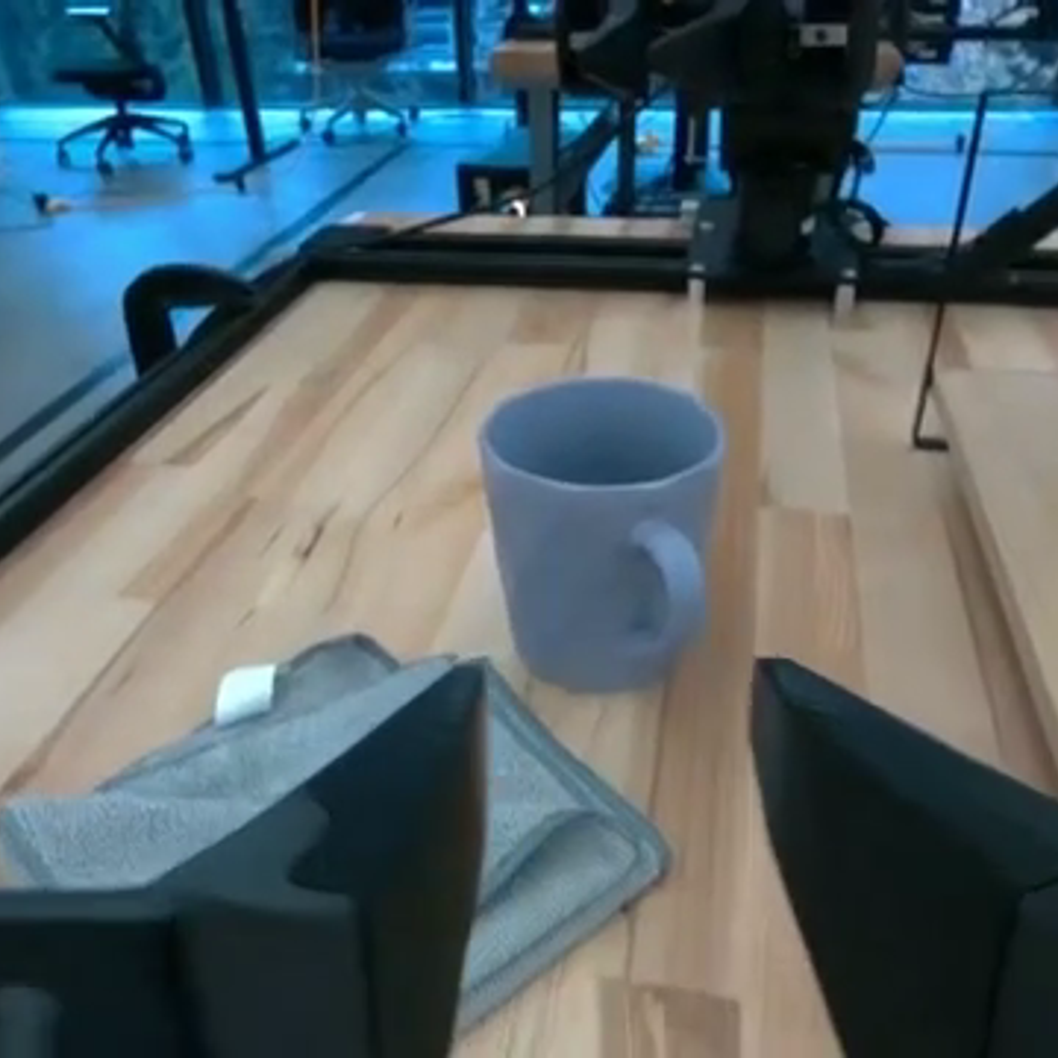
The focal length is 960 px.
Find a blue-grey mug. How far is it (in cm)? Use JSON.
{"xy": [601, 530], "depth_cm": 31.9}
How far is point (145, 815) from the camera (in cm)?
30.2
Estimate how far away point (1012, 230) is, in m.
0.686
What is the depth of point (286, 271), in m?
0.764
